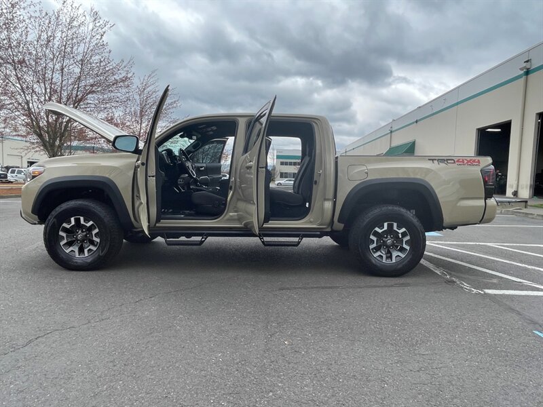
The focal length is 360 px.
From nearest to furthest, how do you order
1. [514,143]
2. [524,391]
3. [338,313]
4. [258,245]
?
1. [524,391]
2. [338,313]
3. [258,245]
4. [514,143]

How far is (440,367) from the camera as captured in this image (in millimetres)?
2506

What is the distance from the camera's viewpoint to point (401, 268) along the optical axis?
4.46m

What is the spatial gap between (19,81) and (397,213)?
17348mm

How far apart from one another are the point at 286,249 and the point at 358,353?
11.5ft

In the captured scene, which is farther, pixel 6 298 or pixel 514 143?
pixel 514 143

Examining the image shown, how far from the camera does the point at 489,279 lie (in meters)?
4.66

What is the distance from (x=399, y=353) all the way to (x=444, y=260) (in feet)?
11.2

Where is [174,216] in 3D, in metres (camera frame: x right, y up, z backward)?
(-1.24, -0.17, -4.64)

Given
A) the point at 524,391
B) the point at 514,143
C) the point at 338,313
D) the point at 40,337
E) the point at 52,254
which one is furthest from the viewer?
the point at 514,143

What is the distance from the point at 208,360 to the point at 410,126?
36.3 meters

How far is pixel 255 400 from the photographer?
2.10 meters

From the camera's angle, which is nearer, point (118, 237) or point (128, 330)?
point (128, 330)

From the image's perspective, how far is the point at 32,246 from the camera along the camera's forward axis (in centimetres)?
588

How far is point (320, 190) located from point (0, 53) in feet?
56.0

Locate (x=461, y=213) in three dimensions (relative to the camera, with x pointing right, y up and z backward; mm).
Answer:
(2391, -124, -4547)

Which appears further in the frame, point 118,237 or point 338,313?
point 118,237

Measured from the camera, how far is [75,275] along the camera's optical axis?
4.31 metres

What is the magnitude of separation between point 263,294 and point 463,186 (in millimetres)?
2844

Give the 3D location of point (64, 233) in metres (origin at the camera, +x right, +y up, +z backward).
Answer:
(-2.55, -0.36, -4.44)

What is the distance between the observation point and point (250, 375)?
2.36 m

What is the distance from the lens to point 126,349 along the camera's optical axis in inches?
104

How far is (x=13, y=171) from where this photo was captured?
37.5 m
